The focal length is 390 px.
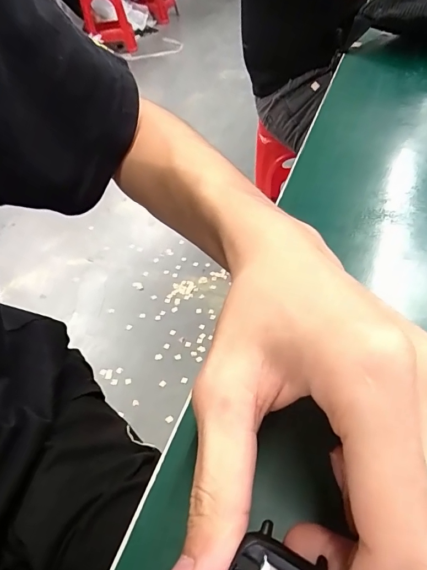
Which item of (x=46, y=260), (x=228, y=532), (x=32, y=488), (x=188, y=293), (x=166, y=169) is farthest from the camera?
(x=46, y=260)

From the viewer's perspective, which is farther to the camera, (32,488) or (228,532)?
(32,488)

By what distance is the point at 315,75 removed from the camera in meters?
0.940

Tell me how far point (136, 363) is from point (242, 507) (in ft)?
3.499

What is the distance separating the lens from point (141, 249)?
59.75 inches

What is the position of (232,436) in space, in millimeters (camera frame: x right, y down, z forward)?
(6, 49, 122)

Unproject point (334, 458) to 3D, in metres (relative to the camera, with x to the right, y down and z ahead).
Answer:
(0.044, 0.064, 0.134)

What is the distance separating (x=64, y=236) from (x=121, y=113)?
136.8cm

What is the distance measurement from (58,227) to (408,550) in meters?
1.657

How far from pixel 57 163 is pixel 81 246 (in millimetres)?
1324

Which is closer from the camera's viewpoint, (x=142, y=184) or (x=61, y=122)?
(x=61, y=122)

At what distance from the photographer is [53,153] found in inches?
10.73

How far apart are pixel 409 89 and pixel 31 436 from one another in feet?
1.553

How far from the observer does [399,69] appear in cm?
45.0

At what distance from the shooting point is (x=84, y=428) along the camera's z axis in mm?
352

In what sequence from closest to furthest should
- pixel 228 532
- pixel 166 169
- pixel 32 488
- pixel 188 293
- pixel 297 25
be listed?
pixel 228 532
pixel 166 169
pixel 32 488
pixel 297 25
pixel 188 293

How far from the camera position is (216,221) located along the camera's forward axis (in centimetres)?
20.6

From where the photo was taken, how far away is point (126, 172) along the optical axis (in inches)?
12.74

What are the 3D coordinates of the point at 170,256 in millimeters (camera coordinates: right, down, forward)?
(-148, -98, 1470)

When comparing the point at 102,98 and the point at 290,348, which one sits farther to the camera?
the point at 102,98

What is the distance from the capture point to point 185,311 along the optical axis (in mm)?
1268

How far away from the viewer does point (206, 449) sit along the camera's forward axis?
122 mm

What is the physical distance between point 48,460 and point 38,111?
0.245m
